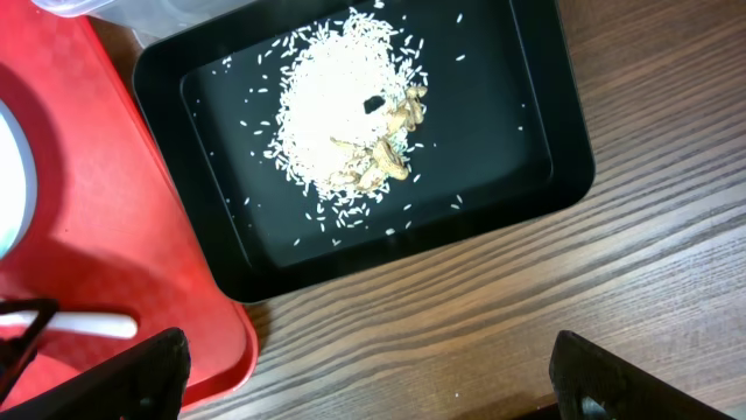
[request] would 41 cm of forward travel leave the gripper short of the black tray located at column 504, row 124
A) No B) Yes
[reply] A
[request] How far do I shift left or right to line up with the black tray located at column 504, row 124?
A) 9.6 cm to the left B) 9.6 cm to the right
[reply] B
